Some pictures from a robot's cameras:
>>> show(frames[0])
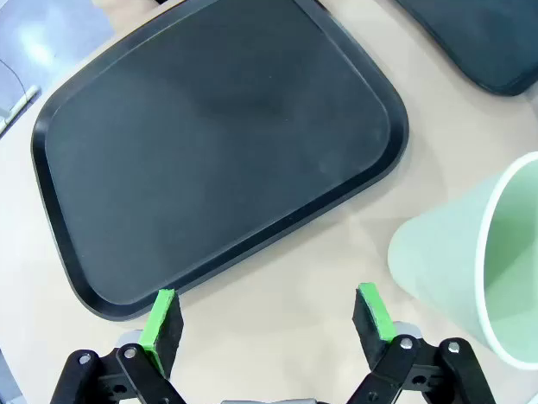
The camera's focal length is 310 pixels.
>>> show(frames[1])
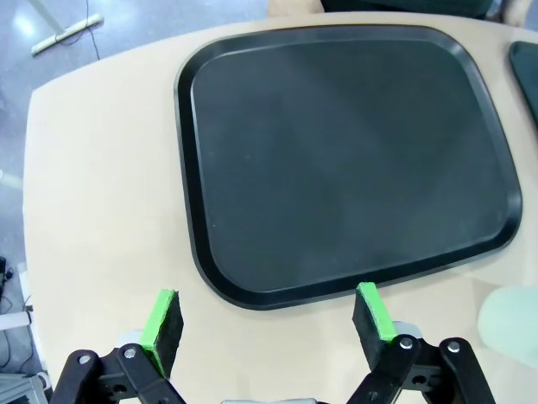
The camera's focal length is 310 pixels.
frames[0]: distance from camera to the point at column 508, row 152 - 24 cm
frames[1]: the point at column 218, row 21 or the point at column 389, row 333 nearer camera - the point at column 389, row 333
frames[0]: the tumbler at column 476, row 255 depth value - 9 cm
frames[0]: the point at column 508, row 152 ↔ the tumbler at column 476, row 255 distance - 23 cm
